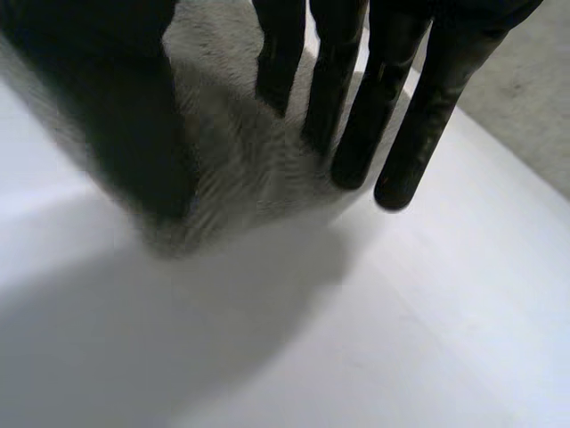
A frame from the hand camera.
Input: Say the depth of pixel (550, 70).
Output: I'd say 53.1 centimetres.
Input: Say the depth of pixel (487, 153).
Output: I'd say 53.3 centimetres.
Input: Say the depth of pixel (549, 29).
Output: I'd say 52.0 centimetres.
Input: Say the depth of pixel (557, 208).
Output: I'd say 52.2 centimetres.
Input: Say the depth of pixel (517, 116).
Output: I'd say 57.2 centimetres.
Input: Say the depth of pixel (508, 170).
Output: I'd say 52.7 centimetres.
